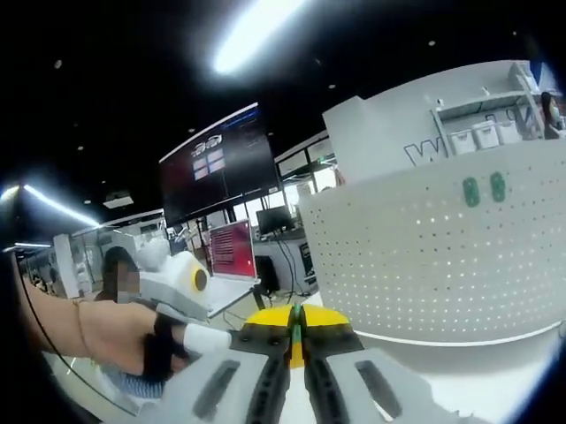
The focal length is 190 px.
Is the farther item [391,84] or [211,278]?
[391,84]

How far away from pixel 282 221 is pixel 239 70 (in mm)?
2385

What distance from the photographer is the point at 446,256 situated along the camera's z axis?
0.759ft

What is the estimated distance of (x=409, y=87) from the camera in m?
1.863

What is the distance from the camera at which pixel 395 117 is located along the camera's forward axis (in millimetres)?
2180

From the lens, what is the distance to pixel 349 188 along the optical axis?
0.349m

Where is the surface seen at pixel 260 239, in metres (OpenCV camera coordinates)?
(-0.550, 0.373, 3.030)

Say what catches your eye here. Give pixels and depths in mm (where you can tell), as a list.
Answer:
- red monitor (232, 250): 774 mm
- green hook assembly (297, 307)
- large dark screen (217, 163): 656 mm

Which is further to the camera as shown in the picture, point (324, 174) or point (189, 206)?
point (324, 174)

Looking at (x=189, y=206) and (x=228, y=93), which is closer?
(x=189, y=206)

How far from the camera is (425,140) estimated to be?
1.959 metres

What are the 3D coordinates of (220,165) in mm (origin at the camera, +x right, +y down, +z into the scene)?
(-277, -195, 652)

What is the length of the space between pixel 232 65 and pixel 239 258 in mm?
1738

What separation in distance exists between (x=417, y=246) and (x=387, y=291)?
11.5 centimetres

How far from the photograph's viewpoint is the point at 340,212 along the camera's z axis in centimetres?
37.8

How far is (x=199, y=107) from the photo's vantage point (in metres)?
2.043

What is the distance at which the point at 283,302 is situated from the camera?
2.320 m

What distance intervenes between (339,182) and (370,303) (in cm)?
257.9
